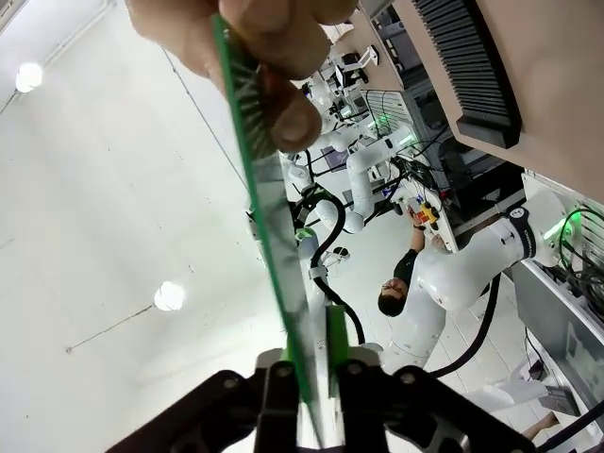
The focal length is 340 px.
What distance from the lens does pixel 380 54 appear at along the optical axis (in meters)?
1.495

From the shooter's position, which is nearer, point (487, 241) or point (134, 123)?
point (487, 241)

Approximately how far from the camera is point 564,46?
0.877ft

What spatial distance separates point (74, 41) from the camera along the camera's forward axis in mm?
3557

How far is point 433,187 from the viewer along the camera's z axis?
5.791 feet

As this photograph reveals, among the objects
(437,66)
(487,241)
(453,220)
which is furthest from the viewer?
(453,220)

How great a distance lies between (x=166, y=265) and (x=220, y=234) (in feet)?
3.301

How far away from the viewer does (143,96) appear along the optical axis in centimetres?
410.7

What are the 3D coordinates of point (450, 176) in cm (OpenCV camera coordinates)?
(87.7, -34.1, 187.1)

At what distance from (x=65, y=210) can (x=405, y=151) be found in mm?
4865

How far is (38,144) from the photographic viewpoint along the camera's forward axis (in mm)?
3928

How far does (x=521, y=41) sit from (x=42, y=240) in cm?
524.8

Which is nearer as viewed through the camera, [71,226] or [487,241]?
[487,241]

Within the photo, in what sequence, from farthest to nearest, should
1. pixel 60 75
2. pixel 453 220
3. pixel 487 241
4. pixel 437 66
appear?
pixel 60 75 > pixel 453 220 > pixel 487 241 > pixel 437 66

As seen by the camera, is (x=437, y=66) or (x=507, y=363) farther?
(x=507, y=363)

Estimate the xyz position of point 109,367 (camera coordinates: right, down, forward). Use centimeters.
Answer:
(-269.0, 186.1, 391.3)

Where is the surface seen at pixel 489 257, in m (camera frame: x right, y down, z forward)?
(0.416, 0.053, 0.679)

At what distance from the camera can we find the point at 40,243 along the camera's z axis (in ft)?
12.186

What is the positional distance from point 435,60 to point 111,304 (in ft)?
17.063

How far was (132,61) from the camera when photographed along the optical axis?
12.761 feet

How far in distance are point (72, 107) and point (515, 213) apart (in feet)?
17.511

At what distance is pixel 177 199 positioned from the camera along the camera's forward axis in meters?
4.678

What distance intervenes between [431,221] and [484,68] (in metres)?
1.641
